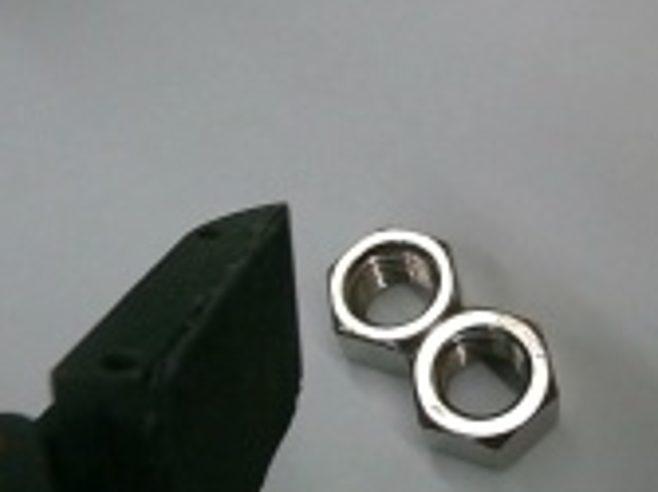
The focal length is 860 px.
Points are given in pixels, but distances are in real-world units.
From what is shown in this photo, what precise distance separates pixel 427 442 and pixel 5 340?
0.076 m

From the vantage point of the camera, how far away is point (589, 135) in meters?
0.154

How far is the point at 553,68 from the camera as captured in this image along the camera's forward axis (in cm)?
16.4

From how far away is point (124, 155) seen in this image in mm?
179

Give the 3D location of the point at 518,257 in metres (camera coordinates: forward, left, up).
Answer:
(0.145, -0.033, -0.002)

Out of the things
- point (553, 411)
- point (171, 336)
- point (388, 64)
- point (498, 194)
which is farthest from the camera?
point (388, 64)

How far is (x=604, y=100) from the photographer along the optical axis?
6.18 inches

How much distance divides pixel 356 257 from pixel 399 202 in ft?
0.065

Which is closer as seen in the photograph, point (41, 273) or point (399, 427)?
point (399, 427)

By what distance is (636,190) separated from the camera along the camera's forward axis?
145 millimetres

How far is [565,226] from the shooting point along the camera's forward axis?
14.5 centimetres

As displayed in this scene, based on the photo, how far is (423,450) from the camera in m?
0.132

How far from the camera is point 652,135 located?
0.150 meters

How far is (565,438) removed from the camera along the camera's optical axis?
127 millimetres

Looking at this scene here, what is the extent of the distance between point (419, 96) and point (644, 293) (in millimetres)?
61

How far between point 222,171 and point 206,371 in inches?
3.87

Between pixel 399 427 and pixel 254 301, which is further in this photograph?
pixel 399 427

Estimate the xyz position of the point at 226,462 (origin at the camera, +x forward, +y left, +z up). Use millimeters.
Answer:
(79, 8, -19)

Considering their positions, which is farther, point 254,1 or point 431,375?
point 254,1

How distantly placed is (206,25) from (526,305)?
0.322 feet

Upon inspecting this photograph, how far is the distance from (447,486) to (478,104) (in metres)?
0.074

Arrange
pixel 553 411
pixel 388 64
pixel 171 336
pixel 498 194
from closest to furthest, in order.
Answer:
pixel 171 336
pixel 553 411
pixel 498 194
pixel 388 64

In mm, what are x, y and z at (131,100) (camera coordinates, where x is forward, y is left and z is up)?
(186, 39, 30)
